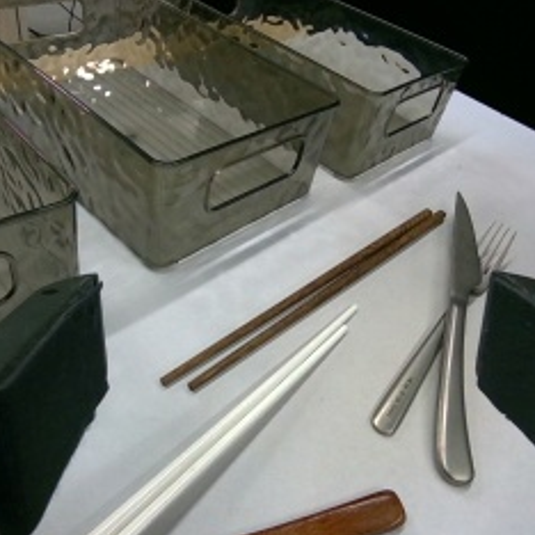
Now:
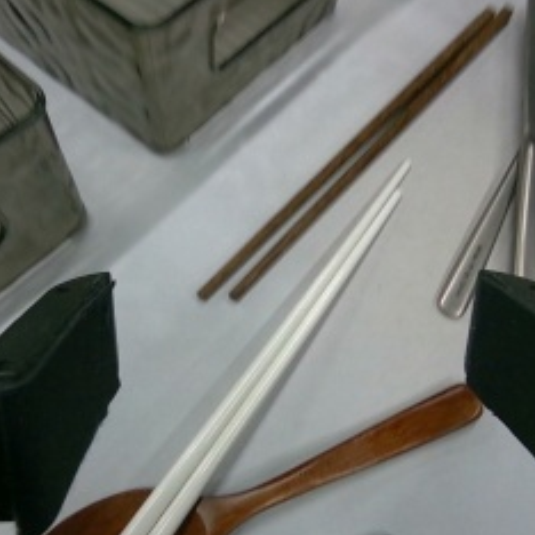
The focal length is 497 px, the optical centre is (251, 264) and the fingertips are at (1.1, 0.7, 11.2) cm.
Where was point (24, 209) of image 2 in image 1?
[37, 273]
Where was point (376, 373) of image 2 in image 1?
[310, 472]
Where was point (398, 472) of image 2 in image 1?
out of view
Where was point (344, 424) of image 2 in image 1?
[275, 515]
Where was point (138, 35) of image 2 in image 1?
[155, 167]
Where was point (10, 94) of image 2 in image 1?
[50, 189]
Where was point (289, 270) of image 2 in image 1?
[243, 374]
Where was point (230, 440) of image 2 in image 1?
[162, 506]
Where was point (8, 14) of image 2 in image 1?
[58, 151]
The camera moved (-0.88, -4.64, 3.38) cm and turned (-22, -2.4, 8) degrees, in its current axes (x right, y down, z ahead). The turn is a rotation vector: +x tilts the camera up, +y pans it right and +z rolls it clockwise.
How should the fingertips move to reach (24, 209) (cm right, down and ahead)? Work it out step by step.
Same point in image 1: (37, 273)
Lens distortion: small
Without the rotation = (37, 273) rotated by (22, 2.4, -8) degrees = (40, 107)
Shift in y = 107 - 209 = -102 px
Pixels from centre = 107 - 264 = -157 px
Depth = (focal length * move down - pixels from centre * move ahead) / shift = (497 * (-4.64) - (-157) * 3.38) / (-102) = (-2306.08 - (-530.66)) / (-102) = -1775.42 / (-102) = 17.4 cm
Right of the camera = (x - centre x) * depth / focal length = (24 - 251) * 17.4 / 497 = -7.9 cm
Down from the camera = (y - centre y) * depth / focal length = (209 - 264) * 17.4 / 497 = -1.9 cm
Offset = (right, down, depth) - fingertips = (-7.9, -1.9, 17.4) - (1.1, 0.7, 11.2) = (-9.0, -2.6, 6.2) cm
Between the fingers? no
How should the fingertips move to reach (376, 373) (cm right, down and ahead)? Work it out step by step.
Same point in image 1: (310, 472)
Lens distortion: small
Without the rotation = (310, 472) rotated by (22, 2.4, -8) degrees = (340, 261)
Shift in y = 261 - 373 = -112 px
Pixels from centre = 261 - 264 = -3 px
Depth = (focal length * move down - pixels from centre * move ahead) / shift = (497 * (-4.64) - (-3) * 3.38) / (-112) = (-2306.08 - (-10.14)) / (-112) = -2295.94 / (-112) = 20.5 cm
Right of the camera = (x - centre x) * depth / focal length = (376 - 251) * 20.5 / 497 = 5.2 cm
Down from the camera = (y - centre y) * depth / focal length = (373 - 264) * 20.5 / 497 = 4.5 cm
Offset = (right, down, depth) - fingertips = (5.2, 4.5, 20.5) - (1.1, 0.7, 11.2) = (4.1, 3.8, 9.3) cm
Between the fingers? no
